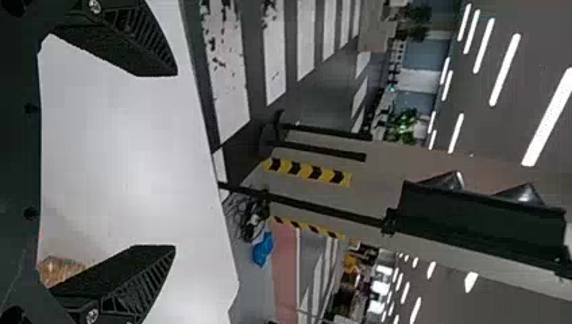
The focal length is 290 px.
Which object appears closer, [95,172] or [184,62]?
[95,172]

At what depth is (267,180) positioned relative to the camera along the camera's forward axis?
275.0cm

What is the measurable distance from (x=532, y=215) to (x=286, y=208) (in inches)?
73.91

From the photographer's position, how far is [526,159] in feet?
11.693

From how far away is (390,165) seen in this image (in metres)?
2.591

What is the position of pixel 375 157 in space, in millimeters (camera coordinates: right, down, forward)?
(828, -31, 2708)

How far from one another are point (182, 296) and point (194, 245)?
105mm

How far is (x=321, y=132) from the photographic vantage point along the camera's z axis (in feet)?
9.085

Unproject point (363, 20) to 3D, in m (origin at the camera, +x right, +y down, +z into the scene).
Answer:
(1.543, -2.790, 5.806)

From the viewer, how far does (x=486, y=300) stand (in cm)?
417.2

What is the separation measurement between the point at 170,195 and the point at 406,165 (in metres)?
2.439

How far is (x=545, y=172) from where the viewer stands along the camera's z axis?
2.432 metres

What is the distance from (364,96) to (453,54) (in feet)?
16.817

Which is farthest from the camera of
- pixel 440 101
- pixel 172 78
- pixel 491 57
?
pixel 440 101

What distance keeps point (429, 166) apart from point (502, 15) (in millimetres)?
5545

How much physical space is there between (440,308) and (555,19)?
217.14 inches

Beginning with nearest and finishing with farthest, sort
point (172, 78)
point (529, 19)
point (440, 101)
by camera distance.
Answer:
point (172, 78) < point (529, 19) < point (440, 101)

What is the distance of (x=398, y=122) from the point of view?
33.027 ft

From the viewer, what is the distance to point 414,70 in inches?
523.91

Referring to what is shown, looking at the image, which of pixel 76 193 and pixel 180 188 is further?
pixel 180 188

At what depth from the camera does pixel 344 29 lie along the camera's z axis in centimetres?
463.8

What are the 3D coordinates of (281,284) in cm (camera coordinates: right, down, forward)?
(-7.0, 176.1, 415.9)

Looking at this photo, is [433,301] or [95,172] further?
[433,301]
